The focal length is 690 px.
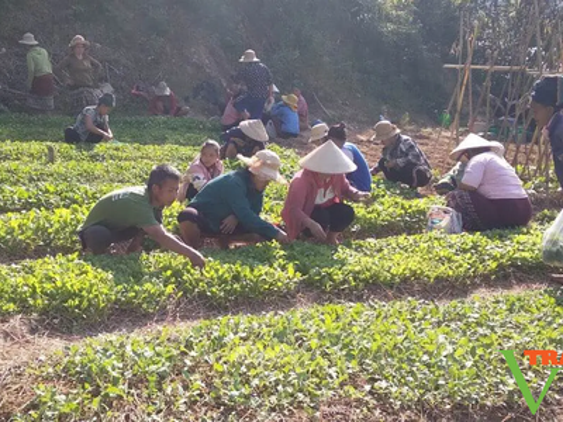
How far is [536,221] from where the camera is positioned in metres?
8.89

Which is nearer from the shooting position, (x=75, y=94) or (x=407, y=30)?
(x=75, y=94)

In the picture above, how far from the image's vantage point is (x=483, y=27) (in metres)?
21.8

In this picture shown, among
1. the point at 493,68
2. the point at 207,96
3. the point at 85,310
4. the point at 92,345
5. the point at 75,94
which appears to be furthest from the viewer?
the point at 207,96

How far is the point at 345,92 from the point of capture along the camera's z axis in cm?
2291

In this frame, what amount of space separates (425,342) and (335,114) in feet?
55.9

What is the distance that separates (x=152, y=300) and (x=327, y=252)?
1.94 m

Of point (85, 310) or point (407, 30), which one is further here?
point (407, 30)

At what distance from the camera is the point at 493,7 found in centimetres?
2201

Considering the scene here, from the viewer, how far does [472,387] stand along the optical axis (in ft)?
13.9

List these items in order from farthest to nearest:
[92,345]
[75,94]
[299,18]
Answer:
[299,18] → [75,94] → [92,345]

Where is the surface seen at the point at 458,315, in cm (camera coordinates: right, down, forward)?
(132, 79, 529)

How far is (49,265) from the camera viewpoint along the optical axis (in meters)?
5.54

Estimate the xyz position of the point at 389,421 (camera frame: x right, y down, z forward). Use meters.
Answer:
(0.61, 1.20, 4.00)

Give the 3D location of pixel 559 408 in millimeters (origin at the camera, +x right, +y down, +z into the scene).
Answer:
(1717, 1229, 4443)

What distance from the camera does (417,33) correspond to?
24111mm

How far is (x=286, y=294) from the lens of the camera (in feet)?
19.2

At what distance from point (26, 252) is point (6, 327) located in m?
1.80

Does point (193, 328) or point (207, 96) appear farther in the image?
point (207, 96)

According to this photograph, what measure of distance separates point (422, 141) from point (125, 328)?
13224mm

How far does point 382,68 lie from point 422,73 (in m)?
1.39

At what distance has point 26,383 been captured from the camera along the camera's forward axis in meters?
3.80

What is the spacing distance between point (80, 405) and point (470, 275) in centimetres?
409
